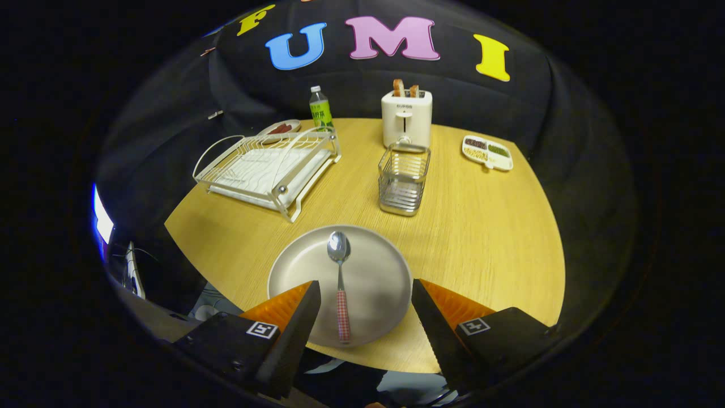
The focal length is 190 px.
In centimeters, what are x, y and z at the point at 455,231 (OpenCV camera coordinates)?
(14.4, 3.8, 28.0)

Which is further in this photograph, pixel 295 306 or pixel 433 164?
pixel 433 164

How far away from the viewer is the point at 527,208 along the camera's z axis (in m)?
0.287

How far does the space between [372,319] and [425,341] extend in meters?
0.078

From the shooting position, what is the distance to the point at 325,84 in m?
0.599

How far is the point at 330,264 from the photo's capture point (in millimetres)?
265

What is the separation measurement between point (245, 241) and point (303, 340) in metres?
0.313

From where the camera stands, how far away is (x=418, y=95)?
0.390 metres

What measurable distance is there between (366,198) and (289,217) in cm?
15.2

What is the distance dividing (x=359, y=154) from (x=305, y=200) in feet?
0.665

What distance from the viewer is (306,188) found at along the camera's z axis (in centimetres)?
35.8

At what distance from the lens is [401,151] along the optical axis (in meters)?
0.446

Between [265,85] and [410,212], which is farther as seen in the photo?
[265,85]

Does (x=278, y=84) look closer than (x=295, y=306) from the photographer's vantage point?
No

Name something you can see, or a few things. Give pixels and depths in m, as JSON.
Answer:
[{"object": "tabletop", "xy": [486, 238], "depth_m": 0.261}]

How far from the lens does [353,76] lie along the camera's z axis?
0.549 meters

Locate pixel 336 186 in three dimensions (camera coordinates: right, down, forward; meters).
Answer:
(-0.064, -0.059, 0.384)

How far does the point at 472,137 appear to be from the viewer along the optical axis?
0.459m
